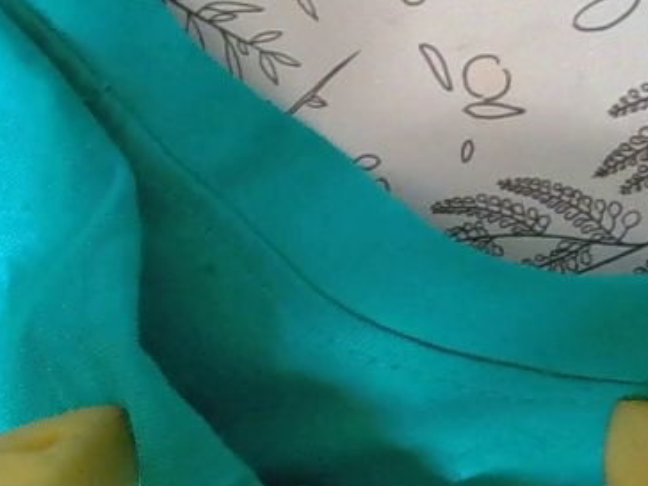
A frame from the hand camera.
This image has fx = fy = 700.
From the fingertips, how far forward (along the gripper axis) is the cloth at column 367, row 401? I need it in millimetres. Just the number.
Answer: 5
